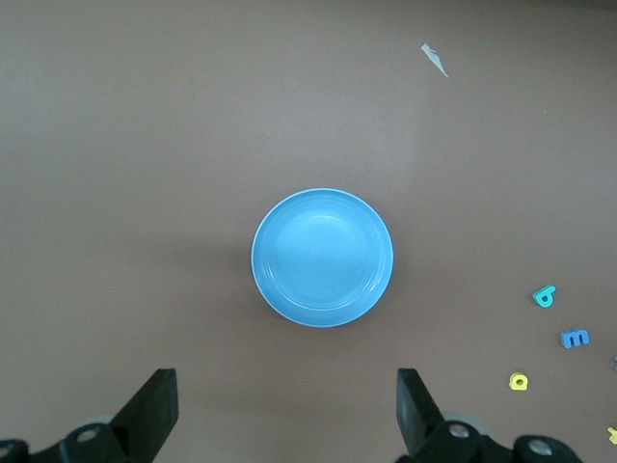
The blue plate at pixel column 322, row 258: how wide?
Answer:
19.6 cm
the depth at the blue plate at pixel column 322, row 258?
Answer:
53.9 cm
